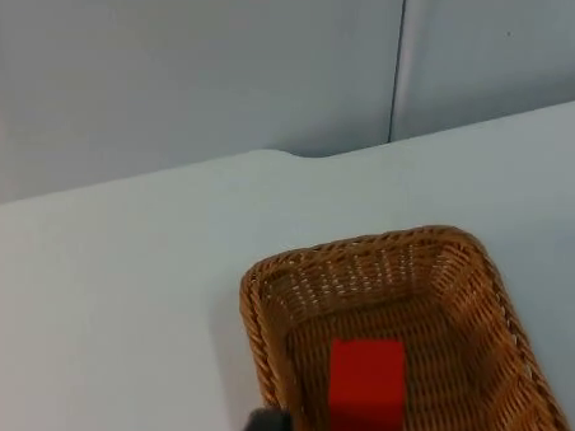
Q: Checking: how far is the cube at pixel column 364, row 387 from my camera right now? Write 'n/a' for anything that's not in the picture.
A: about 50.4 cm
Q: is there a tape measure here
(Y/N)
A: N
